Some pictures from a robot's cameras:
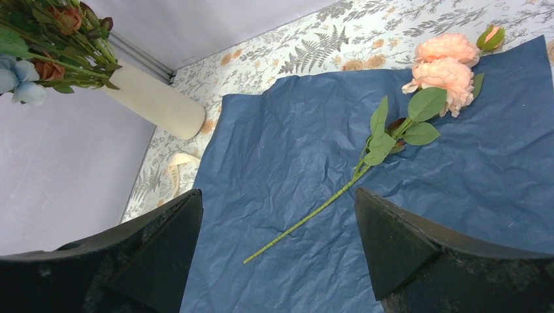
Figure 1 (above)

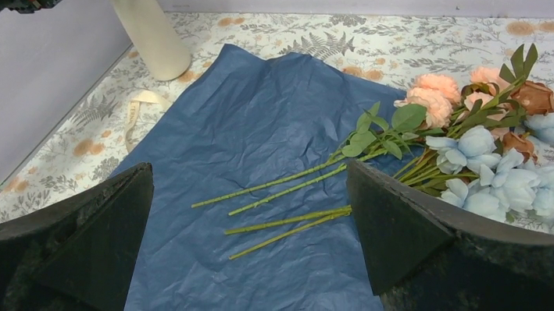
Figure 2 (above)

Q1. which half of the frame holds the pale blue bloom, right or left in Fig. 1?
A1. Left

